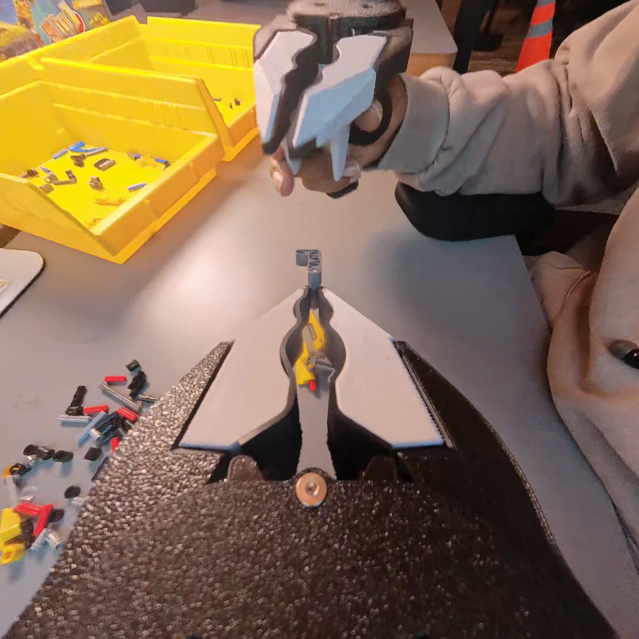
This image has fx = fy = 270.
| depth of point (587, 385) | 17.8 centimeters |
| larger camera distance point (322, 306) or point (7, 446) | Point (7, 446) |
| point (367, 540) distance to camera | 4.5 centimeters |
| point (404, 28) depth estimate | 15.7 centimeters |
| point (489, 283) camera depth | 26.8 centimeters |
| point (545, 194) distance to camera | 29.3 centimeters |
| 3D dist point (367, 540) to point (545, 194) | 38.6 centimeters |
